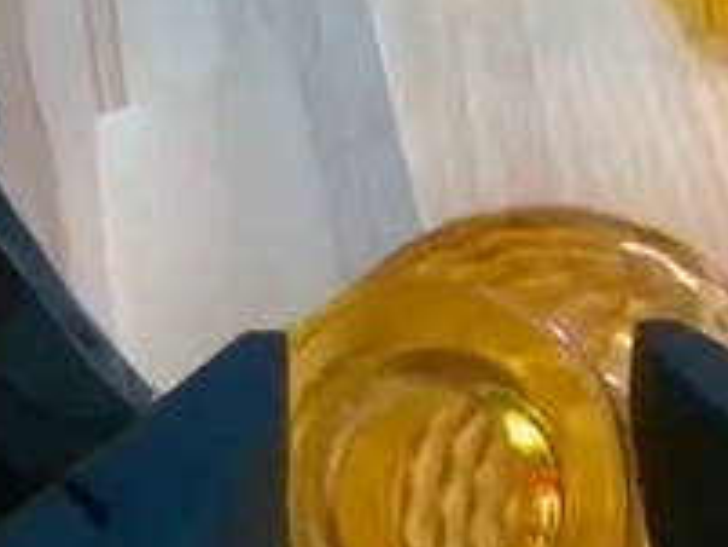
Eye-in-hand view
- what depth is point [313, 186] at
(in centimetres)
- 29.8 cm
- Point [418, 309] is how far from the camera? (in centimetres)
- 12.6 cm
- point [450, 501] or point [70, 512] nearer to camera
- Point [70, 512]
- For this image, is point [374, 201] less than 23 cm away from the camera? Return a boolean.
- False
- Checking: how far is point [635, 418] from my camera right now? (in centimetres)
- 10.2 cm
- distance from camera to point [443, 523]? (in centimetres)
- 12.0 cm
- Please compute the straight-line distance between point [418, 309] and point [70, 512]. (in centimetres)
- 6.1 cm
